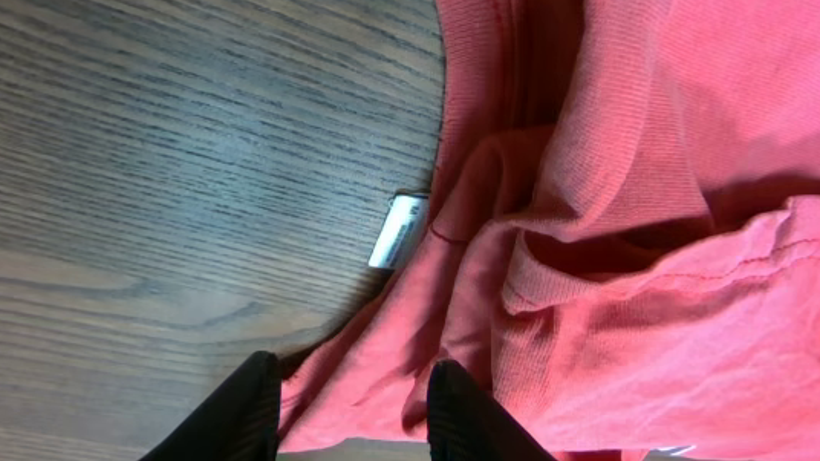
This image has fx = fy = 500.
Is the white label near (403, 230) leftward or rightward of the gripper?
right
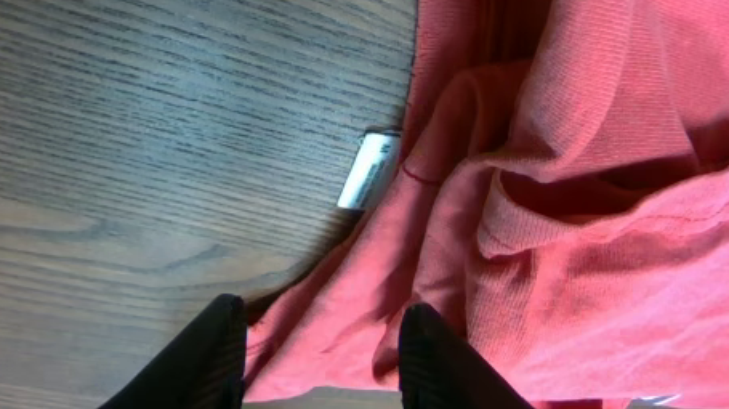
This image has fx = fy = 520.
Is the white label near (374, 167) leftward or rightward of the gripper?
right
